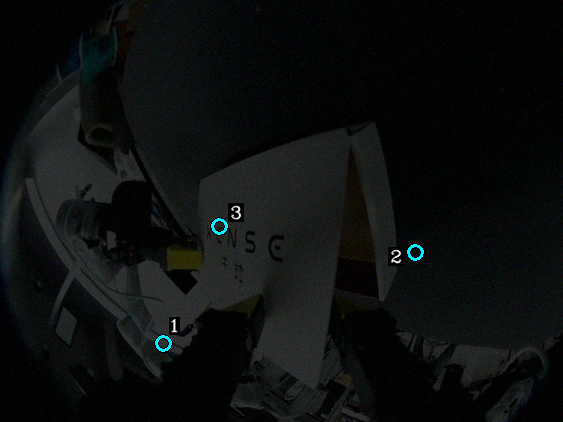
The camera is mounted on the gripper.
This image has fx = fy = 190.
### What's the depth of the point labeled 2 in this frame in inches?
5.3 inches.

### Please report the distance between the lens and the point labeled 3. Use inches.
6.5 inches from the camera.

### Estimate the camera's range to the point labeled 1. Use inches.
Roughly 98.1 inches from the viewpoint.

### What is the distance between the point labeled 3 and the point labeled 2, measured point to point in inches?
It comes to 7.1 inches.

